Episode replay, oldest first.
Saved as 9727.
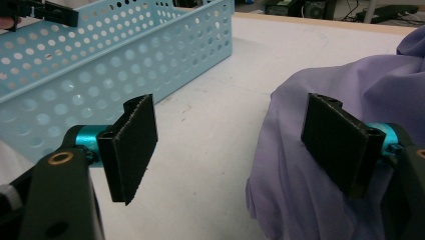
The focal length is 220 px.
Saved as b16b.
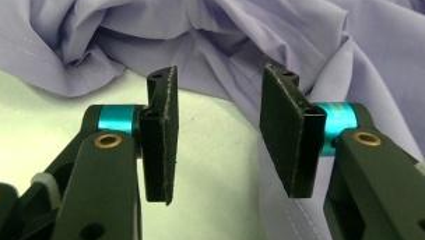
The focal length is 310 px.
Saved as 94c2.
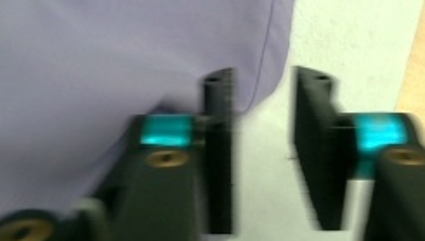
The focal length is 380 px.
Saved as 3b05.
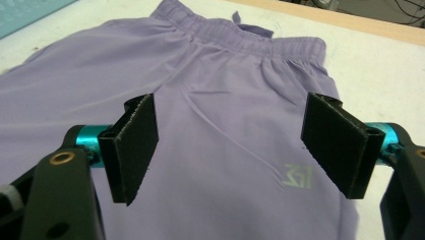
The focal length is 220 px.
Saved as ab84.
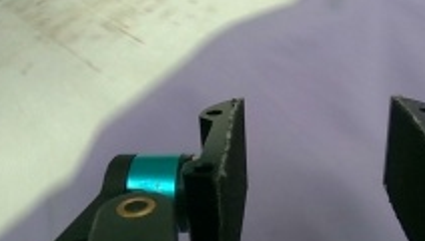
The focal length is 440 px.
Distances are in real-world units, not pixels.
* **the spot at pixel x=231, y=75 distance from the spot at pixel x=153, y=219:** 11.7 centimeters
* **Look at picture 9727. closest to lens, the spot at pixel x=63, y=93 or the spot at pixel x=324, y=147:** the spot at pixel x=324, y=147
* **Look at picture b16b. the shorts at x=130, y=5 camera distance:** 16.2 centimeters
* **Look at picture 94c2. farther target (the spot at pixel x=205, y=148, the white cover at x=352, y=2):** the white cover at x=352, y=2
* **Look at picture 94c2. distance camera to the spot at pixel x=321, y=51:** 18.7 centimeters
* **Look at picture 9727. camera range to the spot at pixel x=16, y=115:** 16.9 centimeters
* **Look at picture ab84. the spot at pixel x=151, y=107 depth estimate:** 18.2 centimeters
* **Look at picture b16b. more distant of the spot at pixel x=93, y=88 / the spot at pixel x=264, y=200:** the spot at pixel x=93, y=88
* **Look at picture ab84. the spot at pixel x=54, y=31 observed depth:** 23.1 centimeters
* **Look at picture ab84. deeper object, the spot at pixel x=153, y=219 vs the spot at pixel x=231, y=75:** the spot at pixel x=231, y=75
